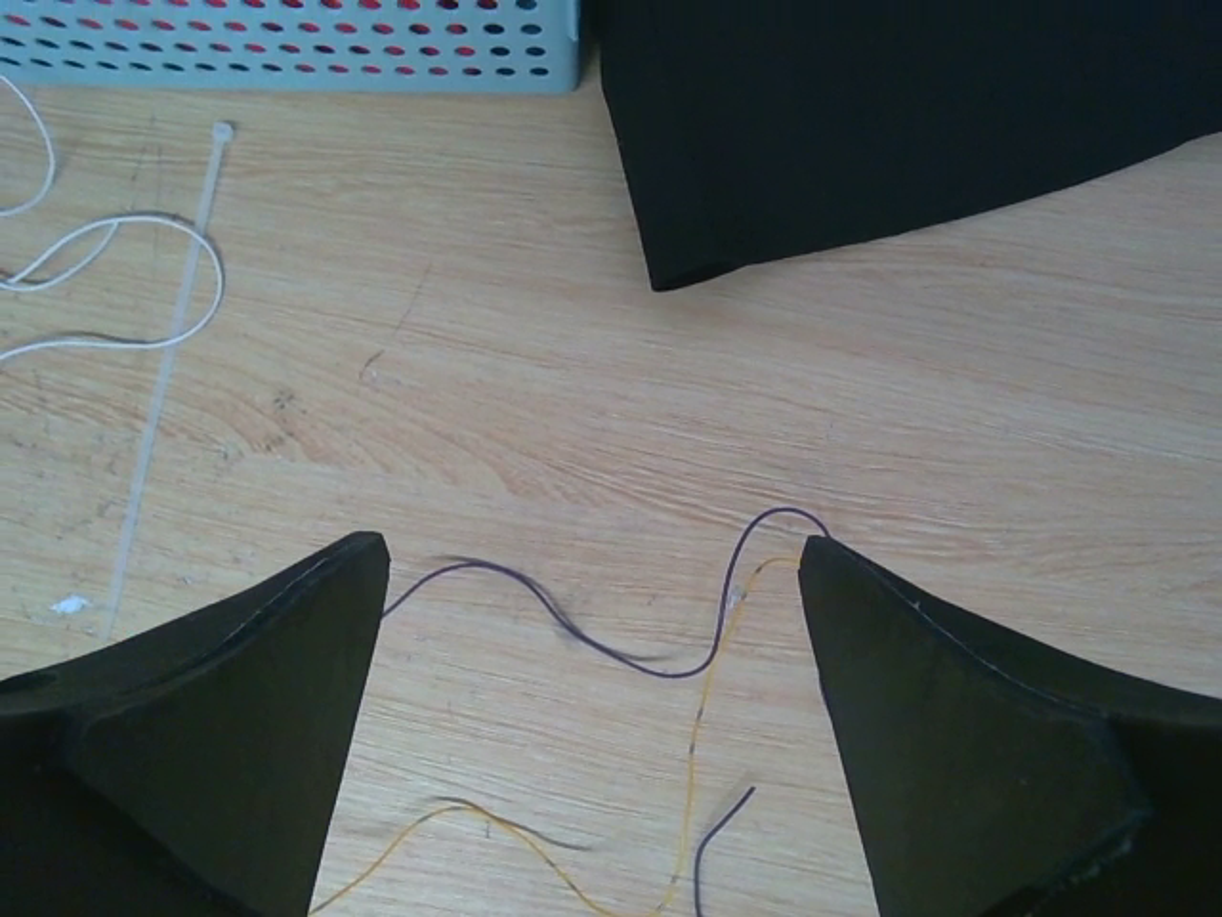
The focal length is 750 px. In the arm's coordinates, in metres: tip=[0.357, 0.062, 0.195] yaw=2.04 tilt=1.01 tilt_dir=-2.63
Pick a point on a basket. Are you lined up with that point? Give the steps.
Basket: at (401, 46)
Where the gripper would land if it went straight down: (629, 558)
Offset right in the image ≈ -0.091 m
Offset up in the image ≈ 0.208 m
Image right, in the arm's axes = (cos(yaw), sin(yaw)) = (cos(2.04), sin(2.04)) = (-0.452, 0.892)
Image up, in the arm's axes = (-sin(yaw), cos(yaw)) = (-0.892, -0.452)
Move = offset right · image right + offset up · image up = -0.091 · (-0.452, 0.892) + 0.208 · (-0.892, -0.452) = (-0.144, -0.175) m
New position = tip + move = (0.357, 0.062) + (-0.144, -0.175) = (0.213, -0.113) m
Distance to move = √((-0.144)² + (-0.175)²) = 0.227 m
Lined up (within 0.02 m)? 0.227 ≥ 0.02, so no
